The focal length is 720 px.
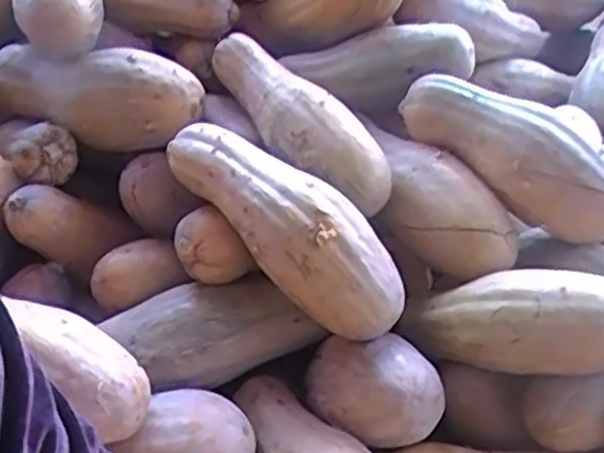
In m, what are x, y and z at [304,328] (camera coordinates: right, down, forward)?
(0.002, 0.131, 0.923)

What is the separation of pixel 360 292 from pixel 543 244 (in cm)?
31.5

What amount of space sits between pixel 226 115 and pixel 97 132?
0.629 feet

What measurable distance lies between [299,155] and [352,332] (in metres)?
0.234

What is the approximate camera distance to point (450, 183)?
924 millimetres

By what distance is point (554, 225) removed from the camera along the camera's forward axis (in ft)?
2.959

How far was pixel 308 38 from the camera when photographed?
1035 millimetres

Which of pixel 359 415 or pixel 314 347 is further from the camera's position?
pixel 314 347

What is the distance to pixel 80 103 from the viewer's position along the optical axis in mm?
1053

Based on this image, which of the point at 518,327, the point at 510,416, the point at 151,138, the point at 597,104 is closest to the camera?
the point at 518,327

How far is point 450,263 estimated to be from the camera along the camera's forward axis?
965 mm

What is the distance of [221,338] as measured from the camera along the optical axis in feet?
3.064

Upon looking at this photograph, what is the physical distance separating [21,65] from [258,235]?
0.508 meters

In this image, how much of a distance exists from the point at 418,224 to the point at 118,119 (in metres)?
0.450

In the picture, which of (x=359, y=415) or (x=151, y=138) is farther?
(x=151, y=138)

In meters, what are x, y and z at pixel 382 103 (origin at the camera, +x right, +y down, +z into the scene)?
(0.114, -0.174, 1.027)

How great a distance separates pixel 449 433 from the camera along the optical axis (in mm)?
947

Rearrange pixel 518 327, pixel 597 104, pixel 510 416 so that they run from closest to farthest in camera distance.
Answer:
pixel 518 327 → pixel 510 416 → pixel 597 104

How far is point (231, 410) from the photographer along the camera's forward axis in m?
0.848

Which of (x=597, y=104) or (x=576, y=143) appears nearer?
(x=576, y=143)

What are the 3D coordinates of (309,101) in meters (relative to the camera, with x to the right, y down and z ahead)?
(0.009, -0.164, 0.951)

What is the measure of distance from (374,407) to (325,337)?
0.461ft

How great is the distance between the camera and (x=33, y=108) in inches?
42.43
